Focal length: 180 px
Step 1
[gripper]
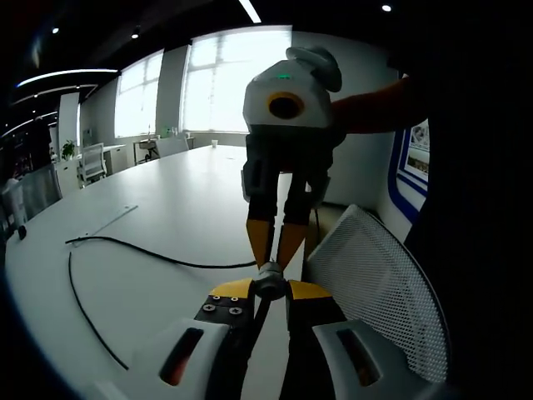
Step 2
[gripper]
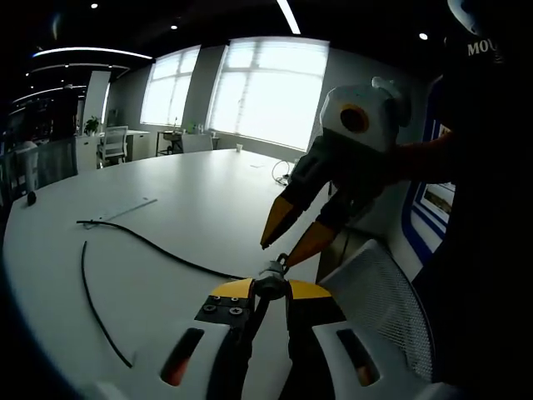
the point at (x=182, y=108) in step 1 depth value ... 2.46 m
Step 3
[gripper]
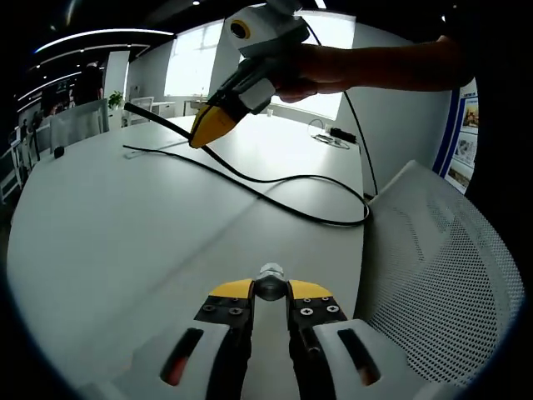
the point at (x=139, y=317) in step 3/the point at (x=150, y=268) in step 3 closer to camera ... the point at (x=139, y=317) in step 3
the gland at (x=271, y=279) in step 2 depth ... 0.10 m
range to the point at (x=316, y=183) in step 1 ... 0.16 m
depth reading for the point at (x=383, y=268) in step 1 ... 0.19 m
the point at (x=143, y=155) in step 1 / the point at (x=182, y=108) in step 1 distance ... 1.23 m
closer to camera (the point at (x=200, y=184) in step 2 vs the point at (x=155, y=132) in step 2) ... the point at (x=200, y=184) in step 2
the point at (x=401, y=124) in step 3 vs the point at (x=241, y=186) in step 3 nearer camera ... the point at (x=241, y=186) in step 3
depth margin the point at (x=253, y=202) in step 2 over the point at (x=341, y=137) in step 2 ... 0.58 m
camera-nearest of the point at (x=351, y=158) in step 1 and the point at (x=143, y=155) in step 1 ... the point at (x=351, y=158) in step 1
